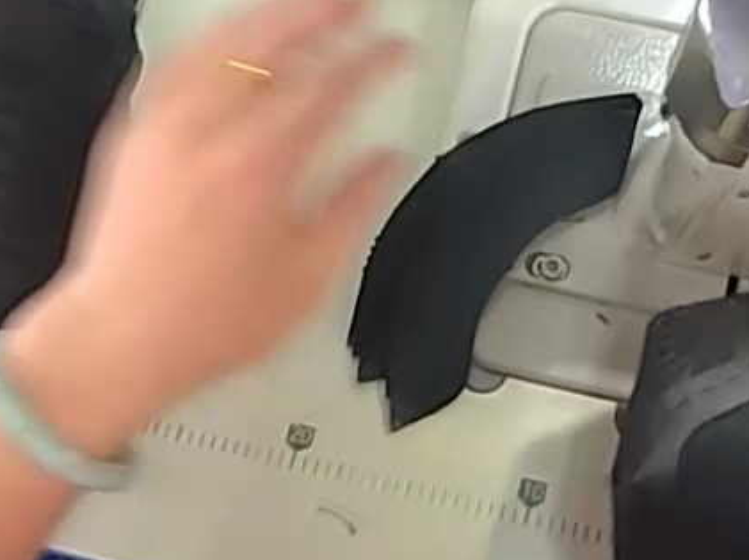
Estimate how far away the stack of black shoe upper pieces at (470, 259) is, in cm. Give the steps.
Edge pixels: (640, 100), (389, 425)
True size ≈ 18.0 cm
Size in pixels = √((640 - 389)² + (425 - 100)²) = 411 px
Focal length ≈ 1000 px
Depth = focal length · true size / size in pixels = 1000 · 18.0 / 411 = 43.8 cm
